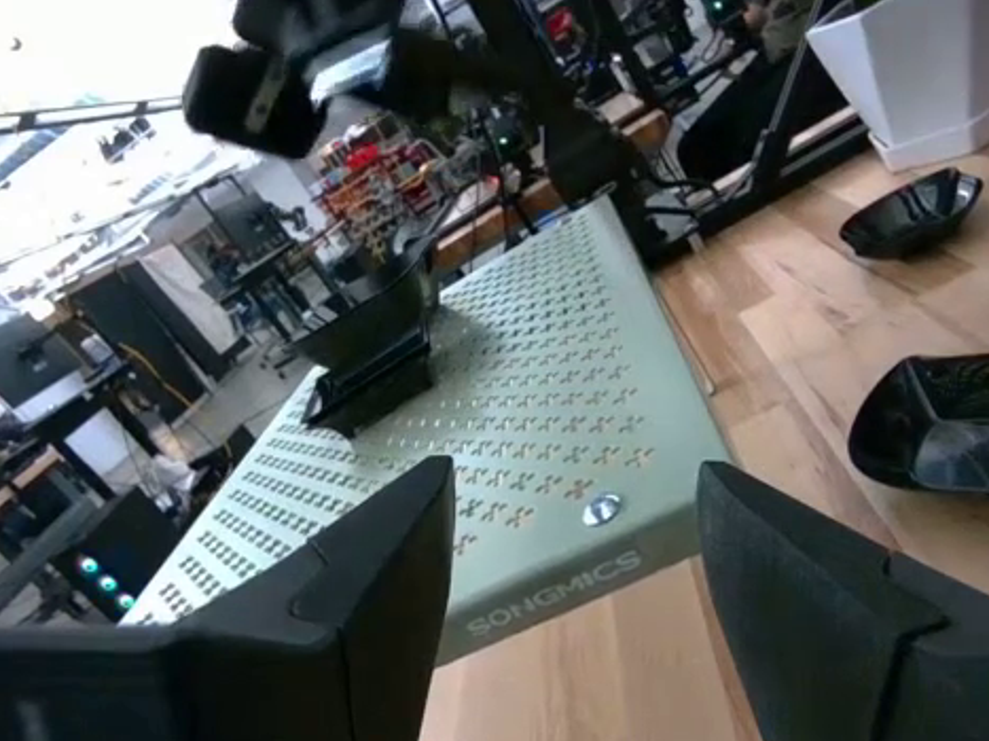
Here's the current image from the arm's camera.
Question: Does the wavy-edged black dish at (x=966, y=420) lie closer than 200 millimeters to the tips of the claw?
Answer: no

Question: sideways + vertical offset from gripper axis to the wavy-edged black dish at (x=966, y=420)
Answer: right: 183 millimeters, down: 66 millimeters

